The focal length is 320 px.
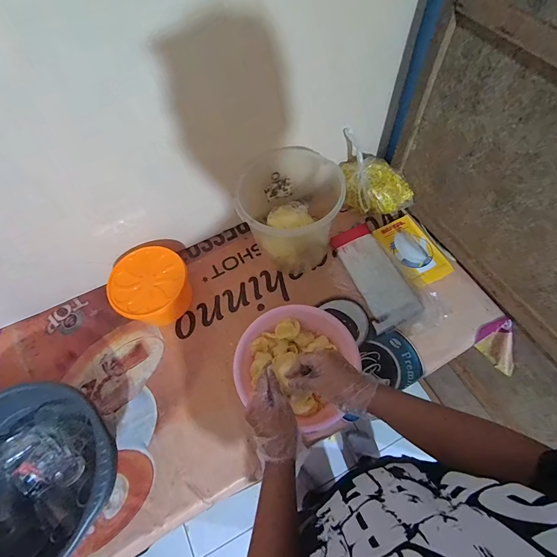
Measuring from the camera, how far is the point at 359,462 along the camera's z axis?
4.260ft

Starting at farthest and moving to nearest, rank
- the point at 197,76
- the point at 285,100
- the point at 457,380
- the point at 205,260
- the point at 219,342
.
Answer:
the point at 457,380 > the point at 205,260 > the point at 219,342 > the point at 285,100 > the point at 197,76

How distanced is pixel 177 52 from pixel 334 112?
0.464 meters

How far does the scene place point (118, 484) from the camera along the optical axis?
68.7cm

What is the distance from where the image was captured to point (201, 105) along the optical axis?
26.85 inches

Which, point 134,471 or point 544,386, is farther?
point 544,386

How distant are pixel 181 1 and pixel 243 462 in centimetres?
95.1

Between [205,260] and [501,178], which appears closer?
[501,178]

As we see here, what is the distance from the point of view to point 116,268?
0.823 meters

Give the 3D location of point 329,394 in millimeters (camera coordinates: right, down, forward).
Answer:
(83, 189, 521)

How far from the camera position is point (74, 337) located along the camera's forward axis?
2.847 ft

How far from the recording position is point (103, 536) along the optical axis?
642 millimetres

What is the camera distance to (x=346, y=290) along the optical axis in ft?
2.805

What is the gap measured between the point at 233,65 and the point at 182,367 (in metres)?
0.684

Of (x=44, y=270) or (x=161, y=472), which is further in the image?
(x=44, y=270)

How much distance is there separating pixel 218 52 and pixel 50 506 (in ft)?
3.137

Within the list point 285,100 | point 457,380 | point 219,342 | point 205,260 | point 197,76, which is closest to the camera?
point 197,76

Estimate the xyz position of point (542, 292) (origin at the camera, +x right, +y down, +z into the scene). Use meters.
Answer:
(0.566, 0.031, 0.688)

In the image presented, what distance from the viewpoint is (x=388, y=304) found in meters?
0.830

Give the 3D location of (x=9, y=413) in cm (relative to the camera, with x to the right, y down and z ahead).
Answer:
(-58.0, 29.1, 68.7)

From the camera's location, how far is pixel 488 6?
0.544 meters

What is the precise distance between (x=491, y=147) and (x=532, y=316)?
1.274ft

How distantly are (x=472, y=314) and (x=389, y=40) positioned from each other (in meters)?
0.689
